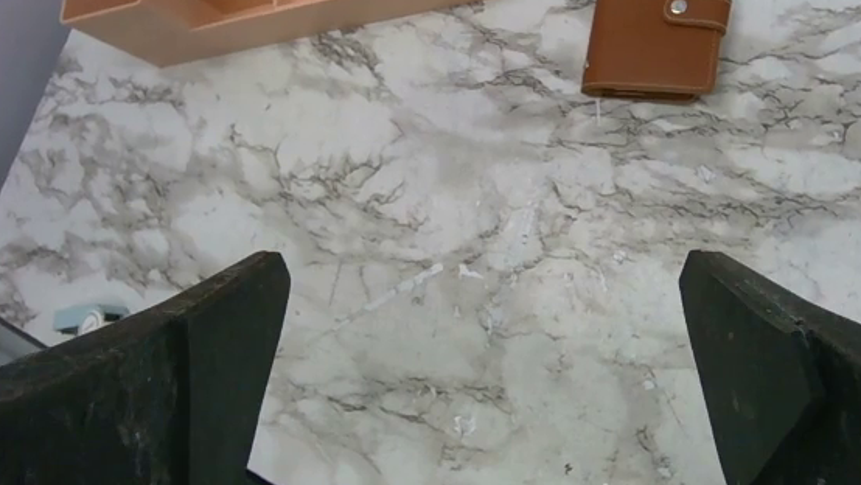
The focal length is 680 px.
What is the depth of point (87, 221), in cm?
56.7
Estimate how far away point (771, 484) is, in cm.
10.2
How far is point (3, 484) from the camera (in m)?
0.065
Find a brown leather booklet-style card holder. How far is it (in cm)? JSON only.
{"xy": [664, 3], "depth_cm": 40.6}
